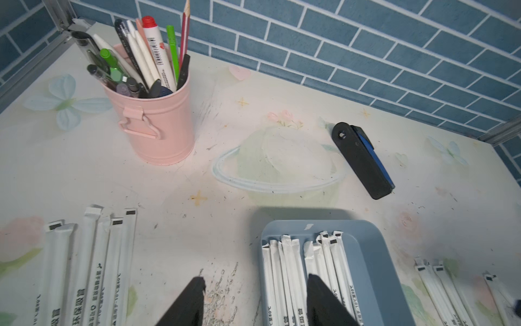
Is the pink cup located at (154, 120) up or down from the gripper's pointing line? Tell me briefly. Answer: You'd move up.
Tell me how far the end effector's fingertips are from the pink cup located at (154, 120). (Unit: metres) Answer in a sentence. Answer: The Euclidean distance from the gripper fingertips to the pink cup located at (154, 120) is 0.193 metres.
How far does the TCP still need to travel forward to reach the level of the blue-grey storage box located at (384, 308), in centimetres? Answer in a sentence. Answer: To be level with the blue-grey storage box located at (384, 308), the gripper must still advance 8.3 centimetres.
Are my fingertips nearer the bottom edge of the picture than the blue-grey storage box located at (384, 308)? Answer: No.
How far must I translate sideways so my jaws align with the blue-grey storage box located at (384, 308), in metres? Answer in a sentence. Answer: The lateral offset of the blue-grey storage box located at (384, 308) from the gripper fingertips is 0.179 metres right.
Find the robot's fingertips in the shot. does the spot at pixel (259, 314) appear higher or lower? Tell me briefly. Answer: In the shot, the spot at pixel (259, 314) appears lower than the robot's fingertips.
